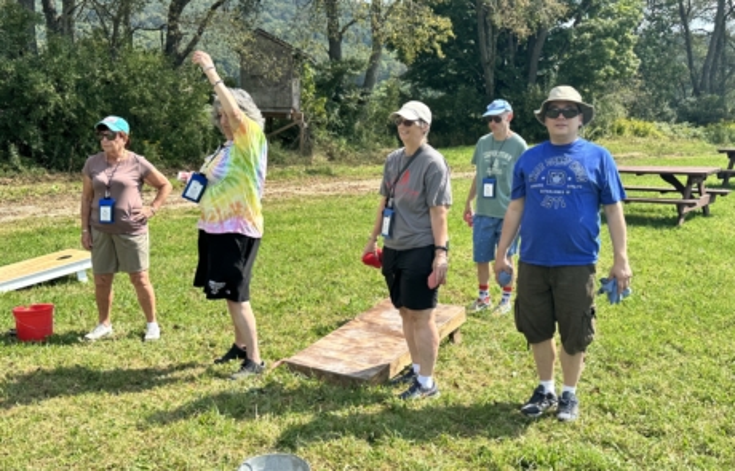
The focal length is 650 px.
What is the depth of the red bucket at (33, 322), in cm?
519.1
